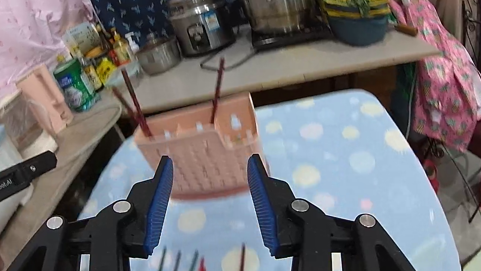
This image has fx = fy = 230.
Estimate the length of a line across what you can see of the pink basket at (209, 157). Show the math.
Actual size ≈ 15.8 cm
Edges: (189, 106), (212, 197)
Size in the image = √((212 - 189)² + (197 - 106)²) = 94 px
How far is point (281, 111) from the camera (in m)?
0.520
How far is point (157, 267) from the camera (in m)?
0.285
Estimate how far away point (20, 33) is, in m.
0.677
